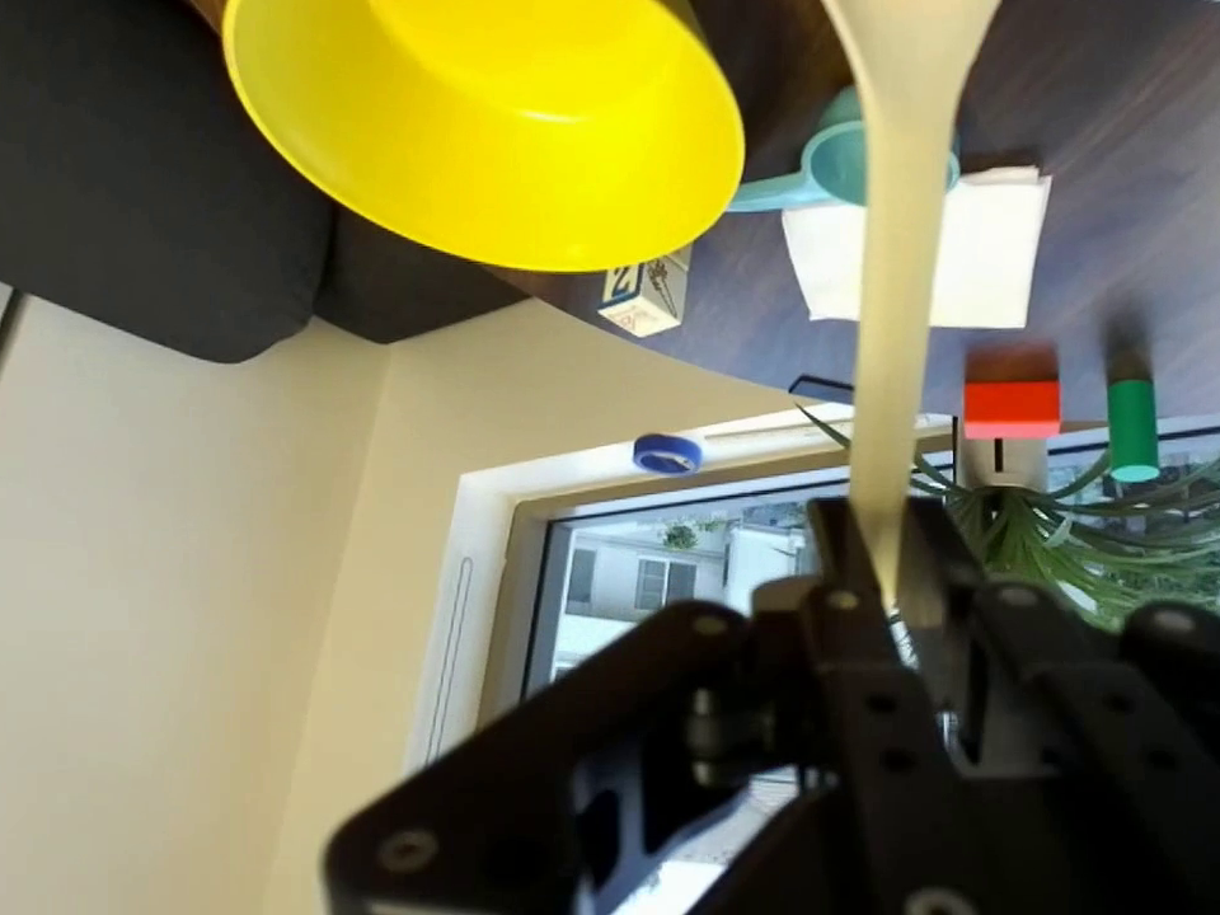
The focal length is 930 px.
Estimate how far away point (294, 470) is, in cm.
171.7
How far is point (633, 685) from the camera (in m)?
0.107
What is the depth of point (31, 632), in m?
1.381
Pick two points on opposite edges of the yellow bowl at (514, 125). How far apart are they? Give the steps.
Actual span ≈ 17.4 cm
Edges: (266, 135), (741, 135)
Span in pixels = 741 - 266 = 475 px
